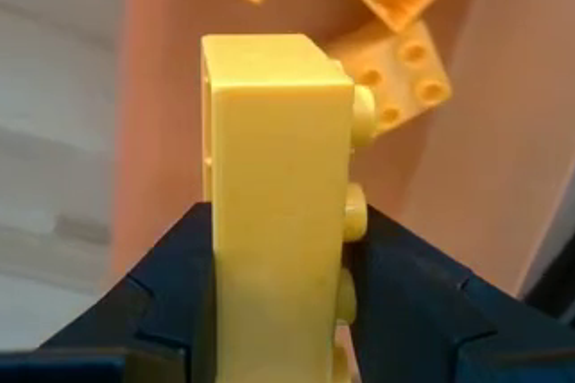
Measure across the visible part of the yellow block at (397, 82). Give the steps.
True size ≈ 3.5 cm
Edges: (369, 24), (414, 115)
Apparent size = √((414 - 369)² + (115 - 24)²) = 102 px
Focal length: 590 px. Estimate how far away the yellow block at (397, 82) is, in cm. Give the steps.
Distance from the camera = focal length · true size / apparent size = 590 · 3.5 / 102 = 20.2 cm
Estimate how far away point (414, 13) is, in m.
0.182
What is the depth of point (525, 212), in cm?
19.8
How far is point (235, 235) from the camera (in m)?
0.081
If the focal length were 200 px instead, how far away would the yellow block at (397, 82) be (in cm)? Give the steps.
Distance from the camera = focal length · true size / apparent size = 200 · 3.5 / 102 = 6.9 cm
